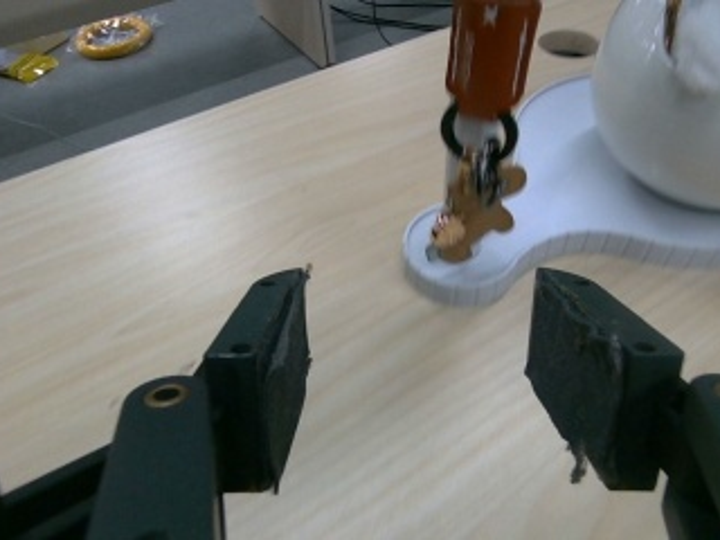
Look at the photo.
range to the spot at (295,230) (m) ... 0.276
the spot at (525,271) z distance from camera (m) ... 0.239
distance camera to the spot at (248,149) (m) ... 0.328
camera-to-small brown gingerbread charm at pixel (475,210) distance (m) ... 0.206
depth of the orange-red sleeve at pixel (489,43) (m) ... 0.155
